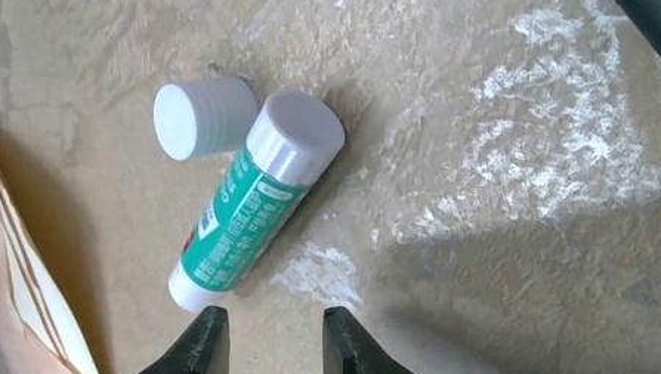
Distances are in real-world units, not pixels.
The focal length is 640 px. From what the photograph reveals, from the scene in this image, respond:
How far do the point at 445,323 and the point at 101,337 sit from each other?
18.4 cm

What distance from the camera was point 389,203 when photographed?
147 millimetres

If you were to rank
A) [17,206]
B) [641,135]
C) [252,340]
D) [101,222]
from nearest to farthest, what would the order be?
[641,135] < [252,340] < [101,222] < [17,206]

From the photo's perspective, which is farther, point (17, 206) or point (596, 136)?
point (17, 206)

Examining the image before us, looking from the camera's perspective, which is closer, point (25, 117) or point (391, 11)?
point (391, 11)

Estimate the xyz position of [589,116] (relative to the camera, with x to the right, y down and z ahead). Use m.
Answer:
(0.044, -0.012, 0.114)

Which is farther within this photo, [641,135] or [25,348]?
[25,348]

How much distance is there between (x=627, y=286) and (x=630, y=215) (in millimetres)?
13

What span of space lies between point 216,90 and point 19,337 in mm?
252

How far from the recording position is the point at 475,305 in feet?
0.446

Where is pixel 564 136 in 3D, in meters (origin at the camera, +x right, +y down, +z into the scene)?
(0.041, -0.009, 0.117)

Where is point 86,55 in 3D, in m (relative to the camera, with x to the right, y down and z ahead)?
(-0.088, -0.047, 0.231)

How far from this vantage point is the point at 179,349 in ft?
0.408

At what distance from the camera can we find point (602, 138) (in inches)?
4.43

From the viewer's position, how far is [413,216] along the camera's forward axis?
0.143 meters

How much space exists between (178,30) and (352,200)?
7.8cm

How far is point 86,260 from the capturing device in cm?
26.7

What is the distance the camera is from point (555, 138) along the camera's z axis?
11.8cm

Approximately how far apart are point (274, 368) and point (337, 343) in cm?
6.5

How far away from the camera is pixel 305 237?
0.168 meters

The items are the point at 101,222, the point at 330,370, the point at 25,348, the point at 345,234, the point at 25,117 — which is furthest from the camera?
the point at 25,348

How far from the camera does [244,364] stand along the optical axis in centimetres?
19.9
